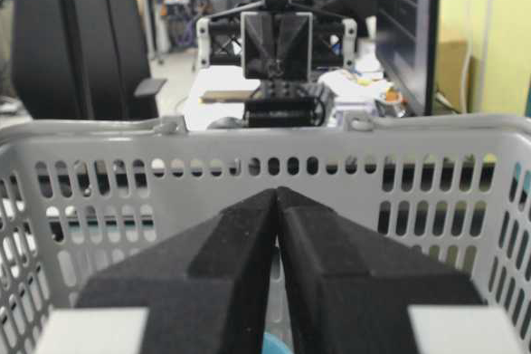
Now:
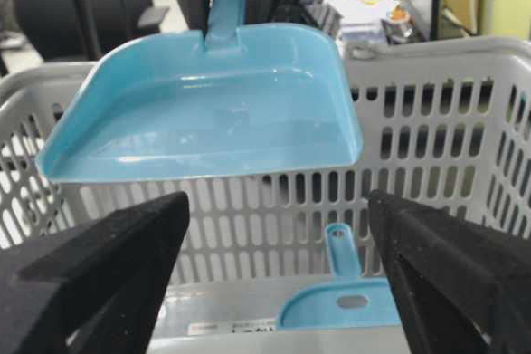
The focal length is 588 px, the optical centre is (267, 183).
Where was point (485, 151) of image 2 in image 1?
[487, 231]
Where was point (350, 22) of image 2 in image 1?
[344, 100]
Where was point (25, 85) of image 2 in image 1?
[9, 141]
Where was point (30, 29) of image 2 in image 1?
[26, 95]
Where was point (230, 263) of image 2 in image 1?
hidden
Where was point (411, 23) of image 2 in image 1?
[404, 105]
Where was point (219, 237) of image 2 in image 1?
hidden
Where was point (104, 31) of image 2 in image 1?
[100, 99]
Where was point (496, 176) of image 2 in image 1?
[498, 257]
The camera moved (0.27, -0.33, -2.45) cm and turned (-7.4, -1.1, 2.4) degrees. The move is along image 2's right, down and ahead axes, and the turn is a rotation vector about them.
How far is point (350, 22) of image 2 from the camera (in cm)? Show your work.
Match in image 1: (344, 100)
Lens distortion: small
Corrected for the turn = (344, 100) rotated by (7.4, 1.1, -2.4) degrees = (353, 17)
Disparity in y = 17 - 22 = -5 px, too small to triangulate
Depth: about 138.7 cm
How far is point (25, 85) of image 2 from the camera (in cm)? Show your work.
Match in image 1: (9, 141)
Lens distortion: small
Corrected for the turn = (9, 141) rotated by (7.4, 1.1, -2.4) degrees = (15, 75)
Disparity in x = 15 - 25 = -10 px
Pixels from centre = 15 - 267 = -252 px
Depth = (focal length * move right - pixels from centre * move ahead) / disparity = (588 * 0.27 - (-252) * (-2.45)) / (-10) = (158.76 - 617.4) / (-10) = -458.64 / (-10) = 45.9 cm
